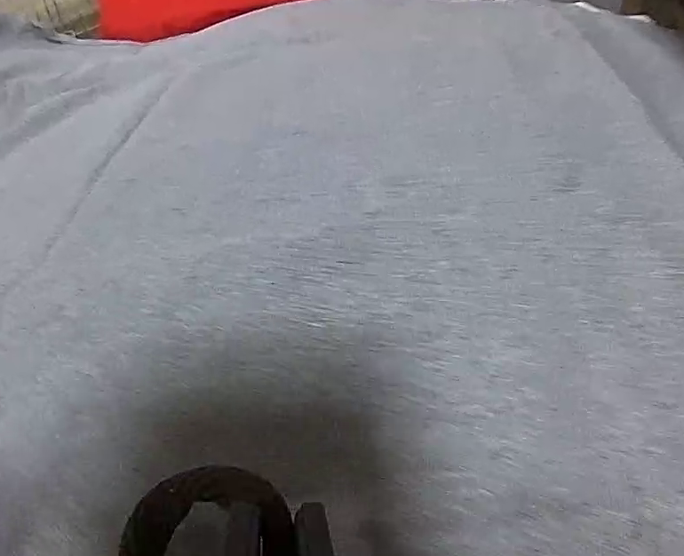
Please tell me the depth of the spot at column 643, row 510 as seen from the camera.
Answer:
5.0 inches
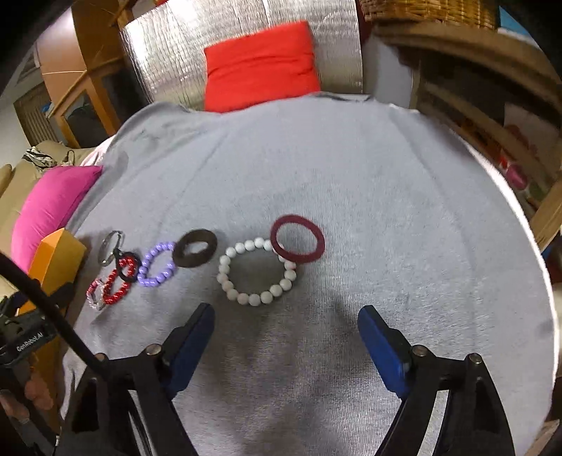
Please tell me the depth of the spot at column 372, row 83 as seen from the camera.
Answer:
25.5 inches
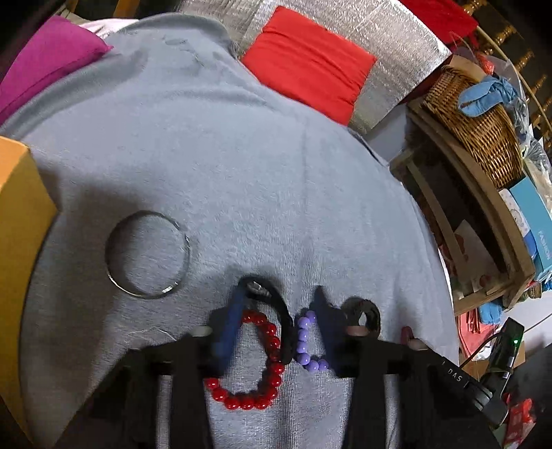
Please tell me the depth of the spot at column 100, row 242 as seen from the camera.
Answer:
4.2 inches
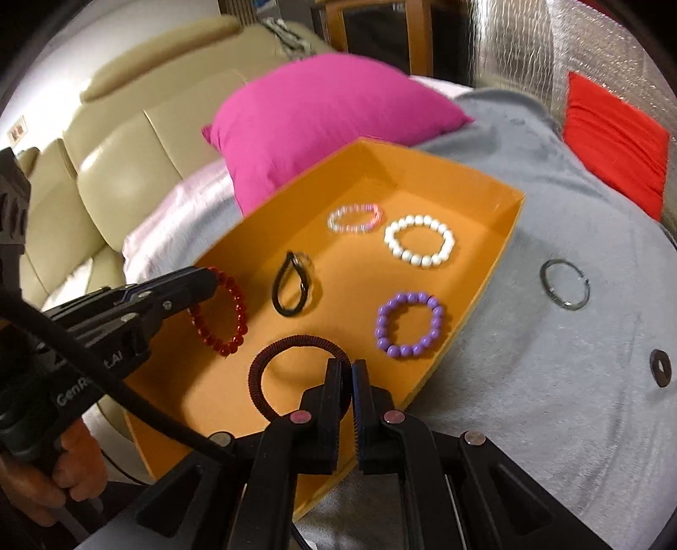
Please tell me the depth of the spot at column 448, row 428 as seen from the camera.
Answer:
5.9 inches
